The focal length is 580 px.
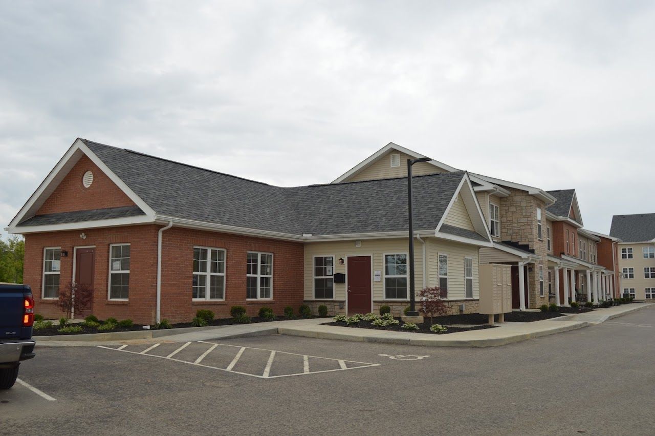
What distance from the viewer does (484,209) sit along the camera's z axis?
30656 millimetres

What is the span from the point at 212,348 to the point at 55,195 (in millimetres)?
10823

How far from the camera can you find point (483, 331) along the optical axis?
17891mm

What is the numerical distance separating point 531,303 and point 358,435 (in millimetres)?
27565

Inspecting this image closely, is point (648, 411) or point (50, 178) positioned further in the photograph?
point (50, 178)

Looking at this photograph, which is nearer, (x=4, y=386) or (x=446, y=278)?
(x=4, y=386)

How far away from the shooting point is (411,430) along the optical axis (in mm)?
6770

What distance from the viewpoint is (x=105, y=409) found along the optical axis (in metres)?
7.75

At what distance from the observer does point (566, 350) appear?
14.6 m

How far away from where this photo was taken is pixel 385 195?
25.1m

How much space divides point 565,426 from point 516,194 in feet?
90.0

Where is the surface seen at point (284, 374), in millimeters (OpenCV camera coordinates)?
(-787, 2852, 10578)

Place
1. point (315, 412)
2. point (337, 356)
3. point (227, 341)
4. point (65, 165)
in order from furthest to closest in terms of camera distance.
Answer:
point (65, 165) > point (227, 341) > point (337, 356) > point (315, 412)

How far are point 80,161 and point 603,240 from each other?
51835 millimetres

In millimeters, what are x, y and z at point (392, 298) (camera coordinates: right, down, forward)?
(2488, 3108, 22328)

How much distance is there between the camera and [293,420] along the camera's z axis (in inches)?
284

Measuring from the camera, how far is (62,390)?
8.90 m

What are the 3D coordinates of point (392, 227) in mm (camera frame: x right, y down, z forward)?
(2480, 370, 22078)

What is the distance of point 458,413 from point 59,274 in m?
16.9

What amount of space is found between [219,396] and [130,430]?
2076 millimetres

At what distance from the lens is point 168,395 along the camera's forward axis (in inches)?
341

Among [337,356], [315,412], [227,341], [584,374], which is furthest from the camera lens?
[227,341]

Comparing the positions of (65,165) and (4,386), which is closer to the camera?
(4,386)
